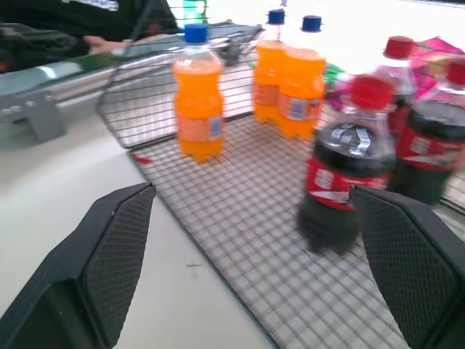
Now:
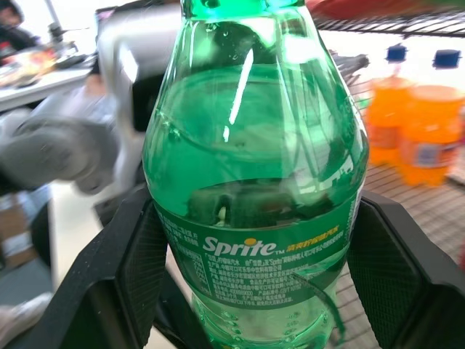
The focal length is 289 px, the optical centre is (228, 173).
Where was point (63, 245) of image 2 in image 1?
out of view
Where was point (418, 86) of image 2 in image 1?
[291, 48]
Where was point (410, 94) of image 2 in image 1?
[286, 54]
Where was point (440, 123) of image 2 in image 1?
[307, 82]
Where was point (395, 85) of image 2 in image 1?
[276, 47]
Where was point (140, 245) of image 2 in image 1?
on the gripper
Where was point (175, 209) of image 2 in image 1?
moved
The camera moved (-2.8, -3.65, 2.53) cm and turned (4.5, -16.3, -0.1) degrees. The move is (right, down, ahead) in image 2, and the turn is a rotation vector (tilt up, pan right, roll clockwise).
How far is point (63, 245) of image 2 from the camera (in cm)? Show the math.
Same point in image 1: out of view, so can't triangulate
Depth ≈ 31.4 cm
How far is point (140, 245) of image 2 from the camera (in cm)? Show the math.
Same point in image 1: it moves with the camera, so can't triangulate
Depth ≈ 6.6 cm
